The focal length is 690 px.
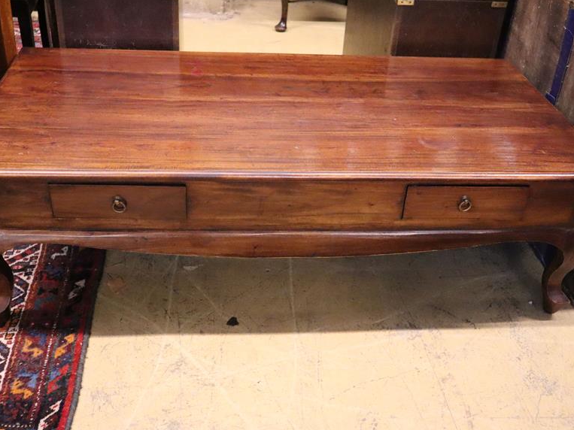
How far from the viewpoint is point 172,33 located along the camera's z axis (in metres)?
2.09

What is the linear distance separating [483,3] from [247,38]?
1.62m

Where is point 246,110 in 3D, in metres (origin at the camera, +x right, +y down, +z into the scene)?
(-0.10, -0.25, 1.65)

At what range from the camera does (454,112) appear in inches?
67.4

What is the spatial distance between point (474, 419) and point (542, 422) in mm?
148

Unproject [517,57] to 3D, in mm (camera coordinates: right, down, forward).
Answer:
(722, -495, 2147)

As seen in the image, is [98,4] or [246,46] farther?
[246,46]

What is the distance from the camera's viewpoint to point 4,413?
4.66 ft

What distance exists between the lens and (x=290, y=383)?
61.0 inches

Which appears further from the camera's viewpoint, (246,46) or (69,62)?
(246,46)

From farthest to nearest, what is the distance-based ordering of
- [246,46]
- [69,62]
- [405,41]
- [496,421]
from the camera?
[246,46] > [405,41] > [69,62] > [496,421]

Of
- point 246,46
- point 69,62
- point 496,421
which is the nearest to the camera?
point 496,421

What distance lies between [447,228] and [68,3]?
1.28 metres

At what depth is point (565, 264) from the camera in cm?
168

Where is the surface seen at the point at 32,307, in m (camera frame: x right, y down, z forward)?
(-0.63, 0.23, 1.70)

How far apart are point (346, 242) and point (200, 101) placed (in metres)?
0.50

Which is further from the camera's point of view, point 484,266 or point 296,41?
point 296,41

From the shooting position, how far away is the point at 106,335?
1641mm

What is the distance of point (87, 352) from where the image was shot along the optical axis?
159 cm

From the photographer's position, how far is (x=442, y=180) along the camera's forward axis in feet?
4.80

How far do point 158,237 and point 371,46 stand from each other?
1244mm

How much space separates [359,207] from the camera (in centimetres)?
151

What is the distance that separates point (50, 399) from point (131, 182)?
0.49 meters
